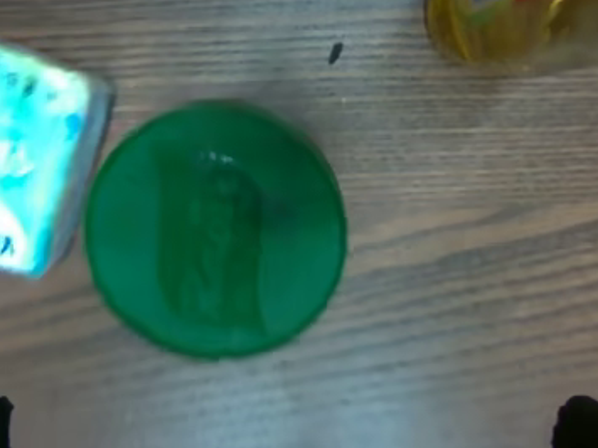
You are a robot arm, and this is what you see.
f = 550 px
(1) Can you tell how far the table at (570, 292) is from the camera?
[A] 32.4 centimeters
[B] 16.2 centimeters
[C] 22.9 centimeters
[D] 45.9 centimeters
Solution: [C] 22.9 centimeters
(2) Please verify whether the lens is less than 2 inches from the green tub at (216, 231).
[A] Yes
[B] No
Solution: [B] No
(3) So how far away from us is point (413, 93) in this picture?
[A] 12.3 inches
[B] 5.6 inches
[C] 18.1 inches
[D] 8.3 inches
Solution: [D] 8.3 inches
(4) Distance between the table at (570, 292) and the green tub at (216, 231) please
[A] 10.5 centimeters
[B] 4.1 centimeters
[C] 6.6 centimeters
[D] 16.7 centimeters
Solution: [D] 16.7 centimeters
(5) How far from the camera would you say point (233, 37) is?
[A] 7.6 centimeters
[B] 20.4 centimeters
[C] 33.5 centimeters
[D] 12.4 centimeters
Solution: [B] 20.4 centimeters
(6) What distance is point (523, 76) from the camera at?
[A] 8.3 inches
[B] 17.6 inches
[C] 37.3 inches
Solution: [A] 8.3 inches
